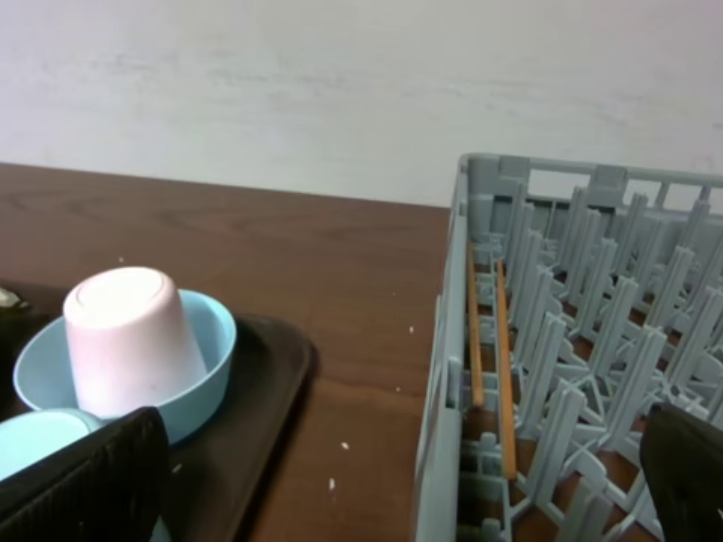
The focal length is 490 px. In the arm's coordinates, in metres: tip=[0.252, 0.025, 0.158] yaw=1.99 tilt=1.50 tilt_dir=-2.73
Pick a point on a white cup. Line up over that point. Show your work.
White cup: pixel (134, 353)
Spot straight below the gripper: below the image
Gap right in the image ≈ -0.133 m
Gap up in the image ≈ 0.135 m
Image right, in the arm's axes = (cos(yaw), sin(yaw)) = (cos(1.99), sin(1.99)) = (-0.407, 0.913)
Image up, in the arm's axes = (-sin(yaw), cos(yaw)) = (-0.913, -0.407)
Move = gap right · image right + gap up · image up = -0.133 · (-0.407, 0.913) + 0.135 · (-0.913, -0.407) = (-0.069, -0.176) m
Goal = tip + move = (0.252, 0.025) + (-0.069, -0.176) = (0.183, -0.151) m
Length of the move = √((-0.069)² + (-0.176)²) = 0.189 m
Lined up before moving (within 0.02 m)? 0.189 ≥ 0.02, so no
